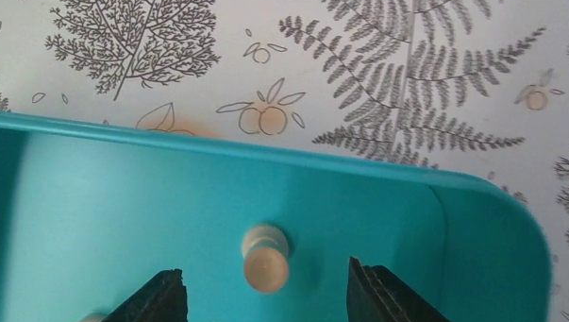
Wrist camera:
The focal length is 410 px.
the spot at (269, 208) → the spot at (337, 158) length (inches): 2
the spot at (337, 158) vs the spot at (86, 101) farther: spot at (86, 101)
the spot at (482, 256) depth (from camera) (inches): 5
camera-to-spot at (269, 208) distance (inches): 6
the spot at (226, 284) range from camera (inches): 6
